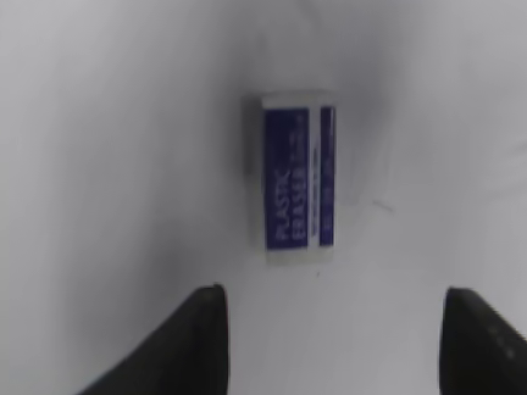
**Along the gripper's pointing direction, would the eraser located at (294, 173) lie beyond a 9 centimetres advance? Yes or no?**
no

